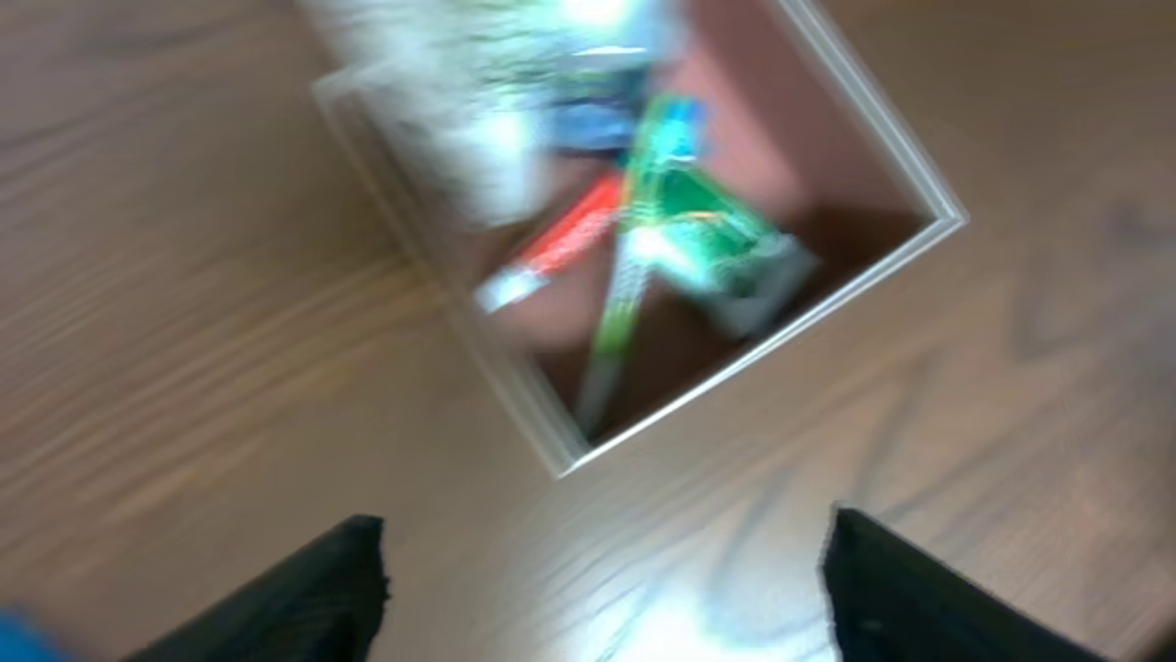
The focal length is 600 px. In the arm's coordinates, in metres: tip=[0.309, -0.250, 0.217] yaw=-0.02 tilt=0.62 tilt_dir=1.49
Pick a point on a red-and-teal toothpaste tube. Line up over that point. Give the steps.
Red-and-teal toothpaste tube: pixel (585, 223)
Spot straight below the gripper: (573, 478)
Offset right in the image ≈ 0.005 m
Offset up in the image ≈ 0.125 m
Image right, in the arm's axes = (cos(yaw), sin(yaw)) = (cos(-0.02), sin(-0.02)) = (1.000, -0.020)
Image up, in the arm's axes = (-sin(yaw), cos(yaw)) = (0.020, 1.000)
Move = offset right × image right + offset up × image up = 0.005 × (1.000, -0.020) + 0.125 × (0.020, 1.000) = (0.007, 0.125) m
Goal = tip + move = (0.309, -0.250) + (0.007, 0.125) = (0.316, -0.125) m
Length of the move = √(0.007² + 0.125²) = 0.125 m
Lined up to begin with (within 0.02 m)? 0.125 ≥ 0.02, so no
